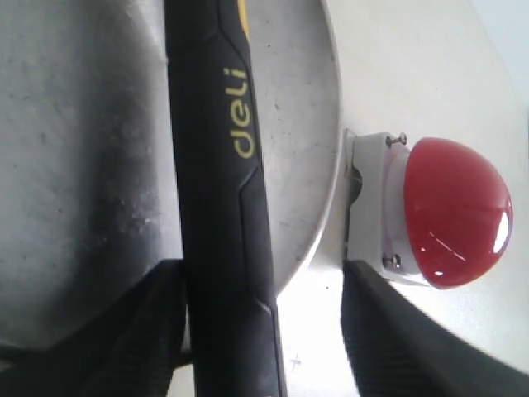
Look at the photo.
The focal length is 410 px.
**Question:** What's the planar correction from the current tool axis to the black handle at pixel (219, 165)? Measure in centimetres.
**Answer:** 1.3 centimetres left, 3.9 centimetres up

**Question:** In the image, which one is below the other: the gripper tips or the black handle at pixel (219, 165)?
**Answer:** the gripper tips

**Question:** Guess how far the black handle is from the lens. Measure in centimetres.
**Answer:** 10.3 centimetres

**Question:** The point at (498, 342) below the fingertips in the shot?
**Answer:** yes

